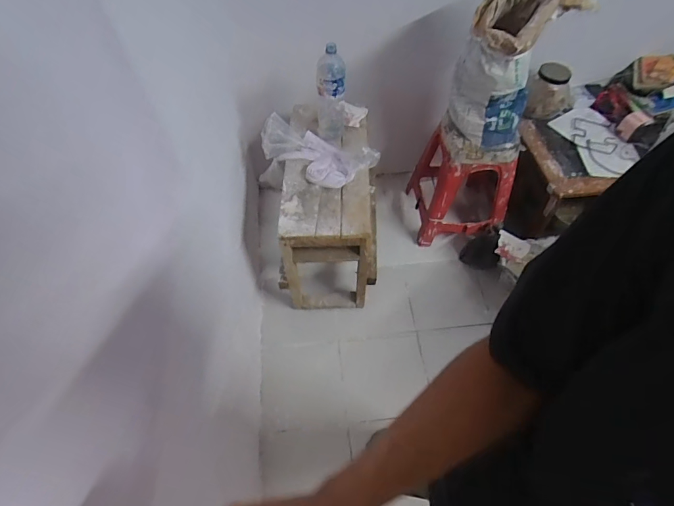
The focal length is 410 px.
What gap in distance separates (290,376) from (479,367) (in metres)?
1.114

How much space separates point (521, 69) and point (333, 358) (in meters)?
1.094

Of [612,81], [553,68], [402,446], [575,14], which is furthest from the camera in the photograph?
[612,81]

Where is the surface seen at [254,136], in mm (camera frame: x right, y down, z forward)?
(-315, -443, 1545)

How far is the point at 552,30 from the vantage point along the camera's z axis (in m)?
1.110

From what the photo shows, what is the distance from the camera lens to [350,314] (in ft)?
4.913

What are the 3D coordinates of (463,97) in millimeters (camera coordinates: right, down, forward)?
(378, -465, 1214)

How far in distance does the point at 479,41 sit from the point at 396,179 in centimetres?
85.9

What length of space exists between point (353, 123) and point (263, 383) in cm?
94.7

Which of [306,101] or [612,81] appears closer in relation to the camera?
[306,101]

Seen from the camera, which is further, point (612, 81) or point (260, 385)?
point (612, 81)

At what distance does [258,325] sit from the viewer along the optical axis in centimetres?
146.6

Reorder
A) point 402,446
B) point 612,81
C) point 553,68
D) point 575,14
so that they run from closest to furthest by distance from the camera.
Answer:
point 402,446
point 575,14
point 553,68
point 612,81

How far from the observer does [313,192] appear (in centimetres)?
119.3

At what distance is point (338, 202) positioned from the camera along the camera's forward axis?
1.180m

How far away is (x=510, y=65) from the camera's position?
1055 mm

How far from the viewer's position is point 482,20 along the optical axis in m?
0.949

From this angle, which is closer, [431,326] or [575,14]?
[575,14]

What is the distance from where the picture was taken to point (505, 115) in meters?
1.228

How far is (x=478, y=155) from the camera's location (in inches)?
52.26

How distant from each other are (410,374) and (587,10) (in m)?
1.239

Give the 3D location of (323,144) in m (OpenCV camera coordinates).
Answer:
(-0.041, -0.341, 1.276)

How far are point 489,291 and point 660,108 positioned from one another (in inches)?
40.58
